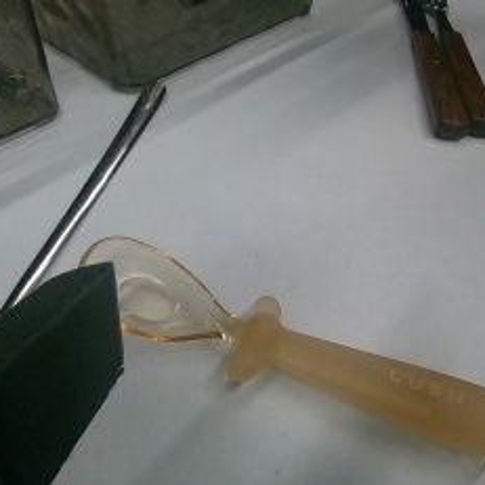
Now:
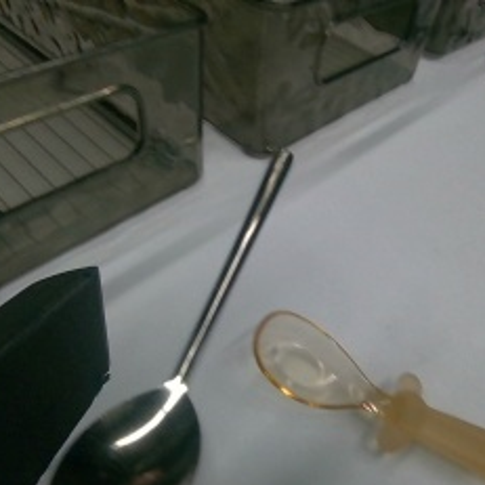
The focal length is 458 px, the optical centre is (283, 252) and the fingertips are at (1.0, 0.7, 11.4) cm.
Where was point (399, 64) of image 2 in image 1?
out of view
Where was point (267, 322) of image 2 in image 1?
[94, 249]
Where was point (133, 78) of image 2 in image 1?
out of view
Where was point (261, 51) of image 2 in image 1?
out of view
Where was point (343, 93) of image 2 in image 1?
[228, 23]
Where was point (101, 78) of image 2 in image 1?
out of view
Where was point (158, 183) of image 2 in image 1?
[1, 119]
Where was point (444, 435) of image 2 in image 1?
[302, 358]
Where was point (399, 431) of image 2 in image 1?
[252, 357]
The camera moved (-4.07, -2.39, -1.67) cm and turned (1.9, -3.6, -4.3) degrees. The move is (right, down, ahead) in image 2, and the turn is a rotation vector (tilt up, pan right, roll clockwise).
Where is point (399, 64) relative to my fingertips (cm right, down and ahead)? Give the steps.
In image 1: out of view, so can't triangulate
Estimated depth ~ 28.2 cm
Right of the camera = (x - centre x) * depth / focal length = (399 - 283) * 28.2 / 458 = 7.1 cm
Down from the camera = (y - centre y) * depth / focal length = (64 - 252) * 28.2 / 458 = -11.6 cm
From the fingertips = (right, down, depth) - fingertips = (7.1, -11.6, 28.2) - (1.0, 0.7, 11.4) = (6.1, -12.3, 16.8) cm
Between the fingers? no
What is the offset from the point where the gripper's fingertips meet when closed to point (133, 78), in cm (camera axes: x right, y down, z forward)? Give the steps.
In image 1: out of view, so can't triangulate
Estimated depth ~ 15.6 cm
Right of the camera = (x - centre x) * depth / focal length = (133 - 283) * 15.6 / 458 = -5.1 cm
Down from the camera = (y - centre y) * depth / focal length = (78 - 252) * 15.6 / 458 = -5.9 cm
From the fingertips = (right, down, depth) - fingertips = (-5.1, -5.9, 15.6) - (1.0, 0.7, 11.4) = (-6.1, -6.6, 4.2) cm
Between the fingers? no
